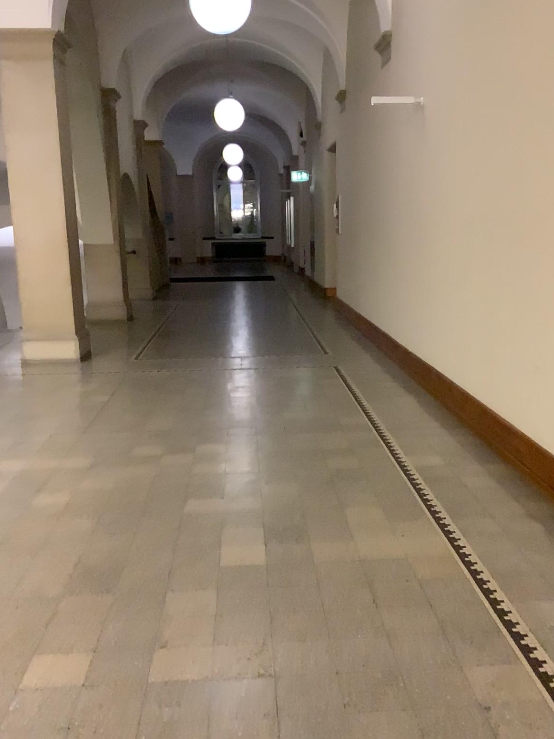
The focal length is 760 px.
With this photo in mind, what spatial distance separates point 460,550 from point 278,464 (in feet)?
4.77

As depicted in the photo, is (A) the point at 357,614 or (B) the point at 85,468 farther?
(B) the point at 85,468

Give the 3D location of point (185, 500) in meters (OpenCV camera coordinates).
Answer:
(-0.47, 0.67, 3.93)

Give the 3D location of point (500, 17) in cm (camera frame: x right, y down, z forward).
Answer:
(133, -209, 453)

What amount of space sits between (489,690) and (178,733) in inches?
37.0

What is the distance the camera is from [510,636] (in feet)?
8.47

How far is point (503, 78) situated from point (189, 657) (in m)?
3.69

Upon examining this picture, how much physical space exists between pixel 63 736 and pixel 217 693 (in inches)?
17.9

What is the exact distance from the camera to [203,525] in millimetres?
3605

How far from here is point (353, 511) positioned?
3.75 meters

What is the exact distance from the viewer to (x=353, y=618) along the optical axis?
2.74 meters

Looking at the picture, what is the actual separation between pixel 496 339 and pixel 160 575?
2.65m

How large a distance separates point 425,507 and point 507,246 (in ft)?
5.59

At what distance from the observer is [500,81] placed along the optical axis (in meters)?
4.55

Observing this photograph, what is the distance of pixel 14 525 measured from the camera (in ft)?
11.9

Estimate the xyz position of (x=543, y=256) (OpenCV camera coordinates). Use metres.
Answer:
(1.38, -0.58, 3.94)

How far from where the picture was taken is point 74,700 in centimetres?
229

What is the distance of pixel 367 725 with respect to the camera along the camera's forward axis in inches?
84.7

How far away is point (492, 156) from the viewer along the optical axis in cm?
472
